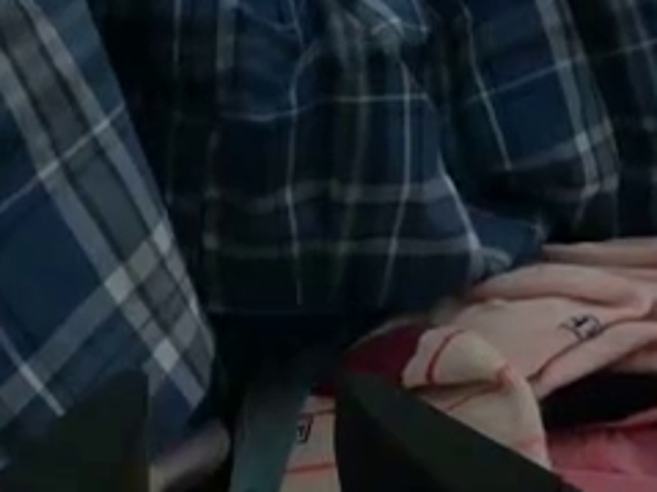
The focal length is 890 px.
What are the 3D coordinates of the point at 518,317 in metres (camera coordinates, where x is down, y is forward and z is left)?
(0.018, 0.237, -0.047)

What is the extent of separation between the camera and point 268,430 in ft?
0.922

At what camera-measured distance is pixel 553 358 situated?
0.222 m

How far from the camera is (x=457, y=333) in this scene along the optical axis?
0.770 ft

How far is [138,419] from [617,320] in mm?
167

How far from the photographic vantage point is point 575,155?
28.4 centimetres

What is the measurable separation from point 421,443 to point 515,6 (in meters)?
0.221

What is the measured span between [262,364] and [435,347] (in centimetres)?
9.8

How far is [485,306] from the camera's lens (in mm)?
249

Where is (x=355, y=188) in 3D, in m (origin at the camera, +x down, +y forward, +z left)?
(-0.016, 0.251, -0.007)

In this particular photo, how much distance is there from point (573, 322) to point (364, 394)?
0.142m

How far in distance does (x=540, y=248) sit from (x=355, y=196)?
68mm

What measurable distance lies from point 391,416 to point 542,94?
0.211 meters

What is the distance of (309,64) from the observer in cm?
24.3

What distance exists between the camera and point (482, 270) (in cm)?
26.2

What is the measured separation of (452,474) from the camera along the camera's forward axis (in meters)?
0.080

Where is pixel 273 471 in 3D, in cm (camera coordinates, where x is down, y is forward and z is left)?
(6.7, 26.3, 1.7)

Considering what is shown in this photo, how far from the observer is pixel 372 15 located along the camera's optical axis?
25.1cm
